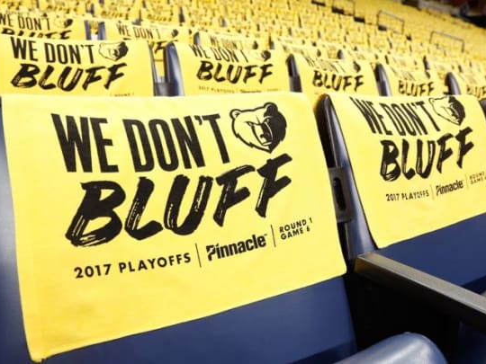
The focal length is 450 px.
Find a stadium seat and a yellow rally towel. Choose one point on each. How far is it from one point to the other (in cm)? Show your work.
Stadium seat: pixel (67, 66), depth: about 114.3 cm
Yellow rally towel: pixel (162, 208), depth: about 55.0 cm
Difference in the image plane: about 48.4 cm
Depth difference = 114.3 - 55.0 = 59.3 cm
Total distance = sqrt(difference in the image plane^2 + depth difference^2) = sqrt(48.4^2 + 59.3^2) = 76.5 cm
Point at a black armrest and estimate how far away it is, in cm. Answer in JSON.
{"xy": [445, 296], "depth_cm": 56.9}
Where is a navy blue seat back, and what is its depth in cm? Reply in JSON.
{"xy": [433, 249], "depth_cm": 76.4}
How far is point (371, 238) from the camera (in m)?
0.70
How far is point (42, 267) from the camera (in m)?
0.48
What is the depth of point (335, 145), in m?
0.73
